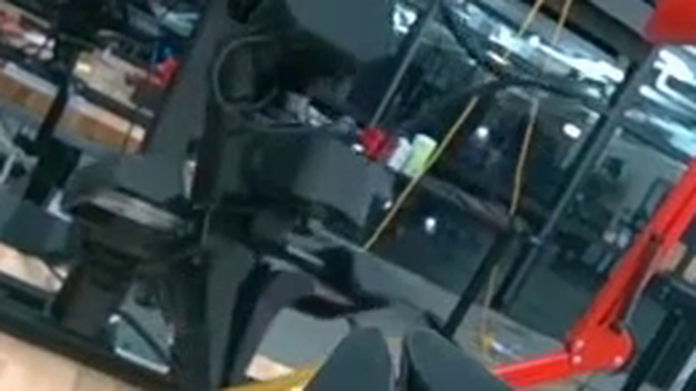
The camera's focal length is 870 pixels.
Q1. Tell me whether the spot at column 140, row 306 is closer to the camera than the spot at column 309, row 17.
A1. nope

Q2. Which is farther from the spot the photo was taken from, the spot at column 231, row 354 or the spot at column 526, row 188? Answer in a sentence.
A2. Given the spot at column 231, row 354 and the spot at column 526, row 188, the farther one from the lens is the spot at column 526, row 188.

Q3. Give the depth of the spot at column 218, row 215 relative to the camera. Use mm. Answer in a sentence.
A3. Along the camera's viewing axis, the spot at column 218, row 215 is 426 mm out.

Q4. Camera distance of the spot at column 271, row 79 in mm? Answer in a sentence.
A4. The spot at column 271, row 79 lies at roughly 454 mm from the camera.

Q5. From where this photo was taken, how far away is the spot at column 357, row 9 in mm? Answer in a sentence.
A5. The z-distance from the camera to the spot at column 357, row 9 is 437 mm.

